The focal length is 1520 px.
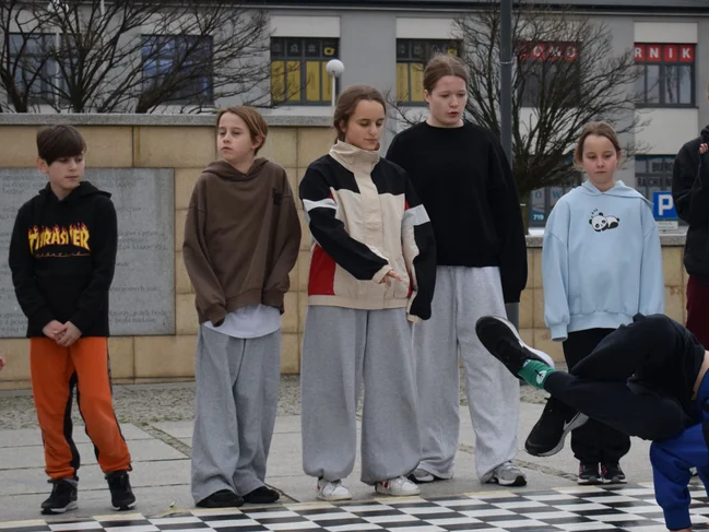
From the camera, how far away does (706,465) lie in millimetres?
5460

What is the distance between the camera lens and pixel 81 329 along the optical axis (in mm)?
7005

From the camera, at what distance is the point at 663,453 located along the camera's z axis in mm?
5583

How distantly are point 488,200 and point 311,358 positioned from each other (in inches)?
50.3

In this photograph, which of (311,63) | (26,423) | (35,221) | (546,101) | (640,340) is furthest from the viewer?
(311,63)

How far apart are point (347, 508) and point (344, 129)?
1.82 m

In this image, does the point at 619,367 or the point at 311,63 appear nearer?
the point at 619,367

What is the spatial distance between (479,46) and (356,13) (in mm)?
9296

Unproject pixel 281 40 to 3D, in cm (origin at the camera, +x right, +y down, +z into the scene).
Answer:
(-236, -725, 4887)

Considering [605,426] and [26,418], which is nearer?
[605,426]

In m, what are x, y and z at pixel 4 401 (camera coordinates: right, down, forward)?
(-2.91, 1.13, 12.80)

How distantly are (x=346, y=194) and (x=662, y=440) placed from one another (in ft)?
7.27

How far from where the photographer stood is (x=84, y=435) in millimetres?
10022

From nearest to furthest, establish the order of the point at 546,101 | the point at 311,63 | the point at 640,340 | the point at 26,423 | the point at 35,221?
the point at 640,340
the point at 35,221
the point at 26,423
the point at 546,101
the point at 311,63

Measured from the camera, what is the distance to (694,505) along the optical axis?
659 centimetres

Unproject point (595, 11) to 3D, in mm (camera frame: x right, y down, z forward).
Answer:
(7978, -8416, 49712)

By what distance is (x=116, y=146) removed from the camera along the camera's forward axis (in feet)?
44.7

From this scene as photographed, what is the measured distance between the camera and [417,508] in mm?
6702

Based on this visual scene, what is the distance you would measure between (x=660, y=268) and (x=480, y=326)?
1.38 meters

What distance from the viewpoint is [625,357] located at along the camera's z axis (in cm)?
571

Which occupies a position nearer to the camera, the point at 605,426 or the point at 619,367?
the point at 619,367

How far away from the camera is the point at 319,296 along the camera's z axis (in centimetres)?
720

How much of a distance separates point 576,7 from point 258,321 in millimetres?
42651
